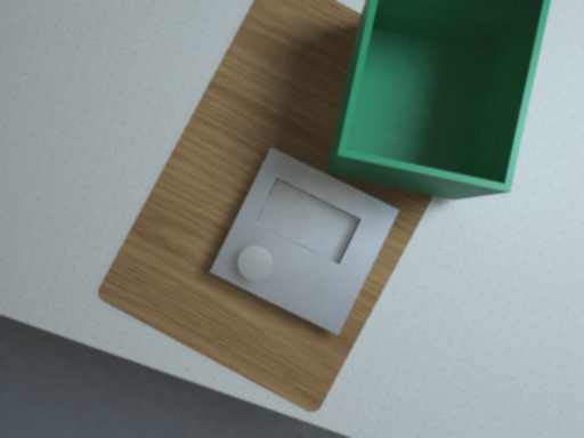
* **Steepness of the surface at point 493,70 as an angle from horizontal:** 90 deg
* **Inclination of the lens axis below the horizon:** 90 deg
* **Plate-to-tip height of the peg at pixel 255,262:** 1.3 centimetres
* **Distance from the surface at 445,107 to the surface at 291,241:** 23.0 centimetres
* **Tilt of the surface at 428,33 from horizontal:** 90 deg
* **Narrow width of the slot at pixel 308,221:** 5.4 centimetres
